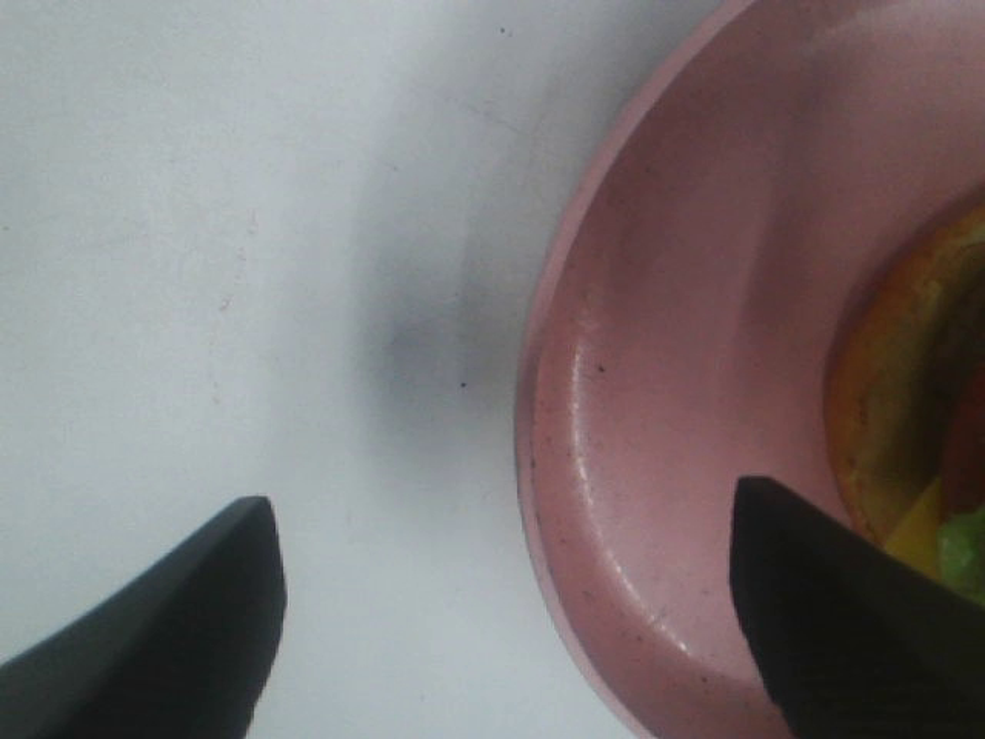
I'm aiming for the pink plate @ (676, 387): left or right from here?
right

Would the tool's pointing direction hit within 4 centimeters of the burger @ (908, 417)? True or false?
false

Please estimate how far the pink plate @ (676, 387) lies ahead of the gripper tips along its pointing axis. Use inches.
2.0

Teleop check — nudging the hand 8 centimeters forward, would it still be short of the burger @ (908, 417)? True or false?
false

